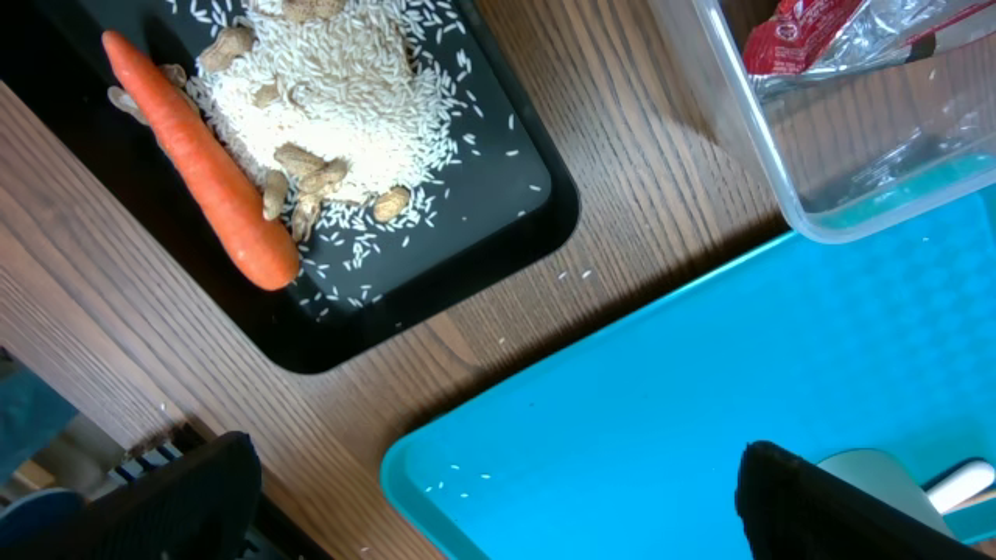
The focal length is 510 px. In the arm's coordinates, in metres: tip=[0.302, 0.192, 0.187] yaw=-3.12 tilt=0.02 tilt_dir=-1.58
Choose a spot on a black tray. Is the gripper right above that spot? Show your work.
Black tray: pixel (503, 223)
Where the gripper would land: (498, 190)
Offset right in the image ≈ 0.003 m
Offset up in the image ≈ -0.018 m
Image right, in the arm's axes = (cos(yaw), sin(yaw)) = (cos(-3.12), sin(-3.12)) = (-1.000, -0.022)
Image up, in the arm's axes = (-sin(yaw), cos(yaw)) = (0.022, -1.000)
Move = offset right × image right + offset up × image up = 0.003 × (-1.000, -0.022) + (-0.018) × (0.022, -1.000) = (-0.003, 0.018) m
New position = tip + move = (0.302, 0.192) + (-0.003, 0.018) = (0.299, 0.210) m
Length of the move = √((-0.003)² + 0.018²) = 0.018 m
Lined up (within 0.02 m)? 0.018 < 0.02, so yes
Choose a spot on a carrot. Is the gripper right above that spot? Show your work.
Carrot: pixel (254, 238)
Where the gripper would land: (498, 190)
Offset right in the image ≈ -0.123 m
Offset up in the image ≈ -0.018 m
Image right, in the arm's axes = (cos(yaw), sin(yaw)) = (cos(-3.12), sin(-3.12)) = (-1.000, -0.022)
Image up, in the arm's axes = (-sin(yaw), cos(yaw)) = (0.022, -1.000)
Move = offset right × image right + offset up × image up = -0.123 × (-1.000, -0.022) + (-0.018) × (0.022, -1.000) = (0.123, 0.021) m
New position = tip + move = (0.302, 0.192) + (0.123, 0.021) = (0.425, 0.213) m
Length of the move = √(0.123² + 0.021²) = 0.125 m
Lined up (within 0.02 m)? 0.125 ≥ 0.02, so no
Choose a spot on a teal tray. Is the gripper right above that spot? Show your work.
Teal tray: pixel (817, 350)
Where the gripper would land: (498, 190)
Offset right in the image ≈ 0.199 m
Offset up in the image ≈ -0.099 m
Image right, in the arm's axes = (cos(yaw), sin(yaw)) = (cos(-3.12), sin(-3.12)) = (-1.000, -0.022)
Image up, in the arm's axes = (-sin(yaw), cos(yaw)) = (0.022, -1.000)
Move = offset right × image right + offset up × image up = 0.199 × (-1.000, -0.022) + (-0.099) × (0.022, -1.000) = (-0.201, 0.095) m
New position = tip + move = (0.302, 0.192) + (-0.201, 0.095) = (0.101, 0.287) m
Length of the move = √((-0.201)² + 0.095²) = 0.222 m
Lined up (within 0.02 m)? 0.222 ≥ 0.02, so no
